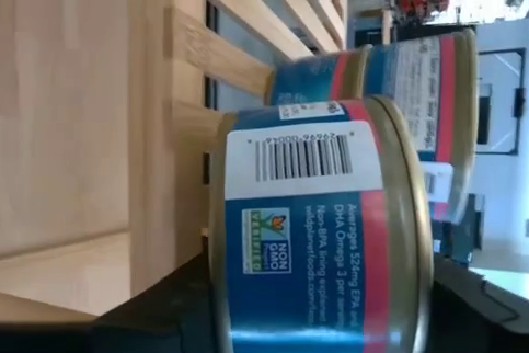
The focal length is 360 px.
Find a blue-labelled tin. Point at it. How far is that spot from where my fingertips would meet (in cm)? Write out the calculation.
Where the fingertips would meet: pixel (311, 256), depth ≈ 10.9 cm
Blue-labelled tin: pixel (321, 241), depth ≈ 7.6 cm
Ahead = object depth − fingertip depth = 7.6 − 10.9 = -3.3 cm
Right of the fingertips ≈ -0.1 cm
Down from the fingertips ≈ -0.9 cm
Distance = √(ahead² + right² + down²) = √((-3.3)² + (-0.1)² + (-0.9)²) = 3.4 cm
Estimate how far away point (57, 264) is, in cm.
25.2
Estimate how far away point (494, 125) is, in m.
3.411
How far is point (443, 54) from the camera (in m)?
0.177
